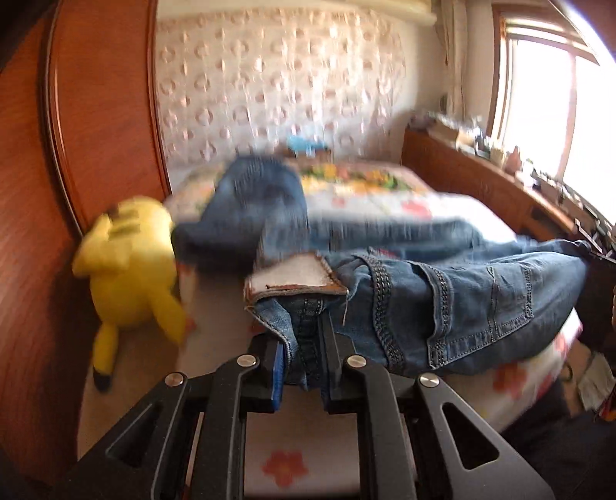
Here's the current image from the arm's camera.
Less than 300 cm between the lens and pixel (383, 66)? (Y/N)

Y

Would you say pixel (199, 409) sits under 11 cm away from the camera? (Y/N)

Y

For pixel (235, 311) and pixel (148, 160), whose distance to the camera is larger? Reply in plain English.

Seen from the camera, of pixel (235, 311) and pixel (148, 160) the further one is pixel (148, 160).

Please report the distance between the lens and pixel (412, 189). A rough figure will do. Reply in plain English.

Pixel (412, 189) is at a depth of 128 cm.

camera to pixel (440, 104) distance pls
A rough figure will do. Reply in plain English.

The distance from the camera to pixel (440, 104) is 179 cm.

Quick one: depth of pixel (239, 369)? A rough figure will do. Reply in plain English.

Pixel (239, 369) has a depth from the camera of 7 cm.

